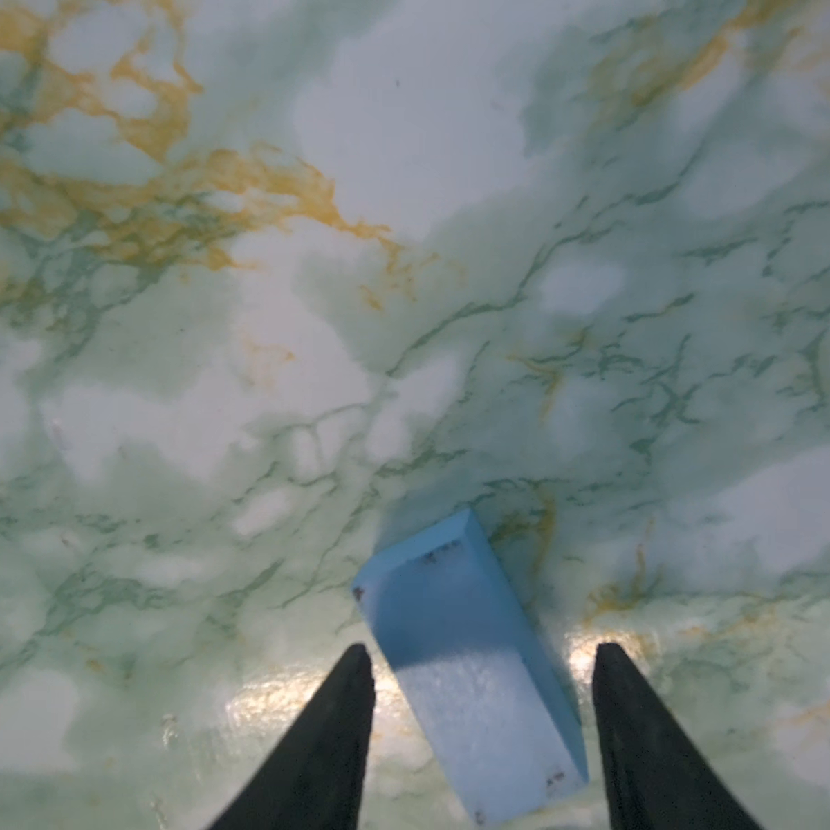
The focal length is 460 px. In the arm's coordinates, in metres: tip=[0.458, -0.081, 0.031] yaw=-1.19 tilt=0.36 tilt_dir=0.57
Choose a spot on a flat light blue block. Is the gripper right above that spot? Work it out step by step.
Flat light blue block: at (450, 596)
Spot straight below the gripper: (474, 670)
Gap right in the picture ≈ -0.005 m
Gap up in the picture ≈ 0.015 m
Picture right, in the arm's axes = (cos(yaw), sin(yaw)) = (cos(-1.19), sin(-1.19)) = (0.372, -0.928)
Picture up, in the arm's axes = (-sin(yaw), cos(yaw)) = (0.928, 0.372)
Move = gap right × picture right + gap up × picture up = -0.005 × (0.372, -0.928) + 0.015 × (0.928, 0.372) = (0.012, 0.010) m
Goal = tip + move = (0.458, -0.081) + (0.012, 0.010) = (0.470, -0.071) m
Length of the move = √(0.012² + 0.010²) = 0.016 m
Lined up (within 0.02 m)? 0.016 < 0.02, so yes
